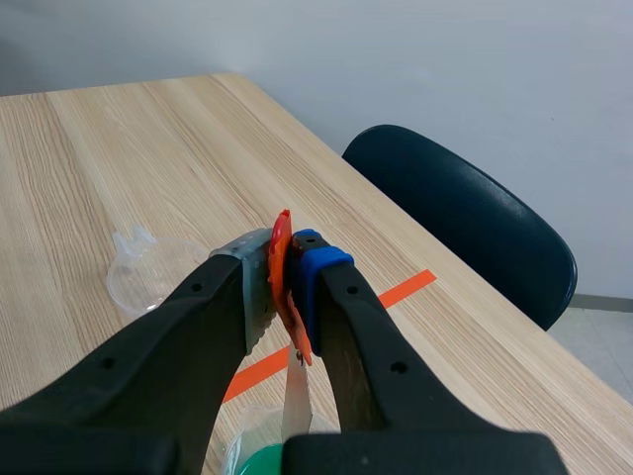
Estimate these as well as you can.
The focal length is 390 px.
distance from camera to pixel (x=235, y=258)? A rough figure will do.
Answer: 0.10 m
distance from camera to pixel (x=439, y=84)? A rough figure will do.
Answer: 0.90 m
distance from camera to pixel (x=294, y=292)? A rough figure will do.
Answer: 0.12 m
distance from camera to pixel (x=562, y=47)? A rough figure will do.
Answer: 0.84 m
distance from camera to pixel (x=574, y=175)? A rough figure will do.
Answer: 1.09 m
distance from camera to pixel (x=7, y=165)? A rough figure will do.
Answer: 0.54 m
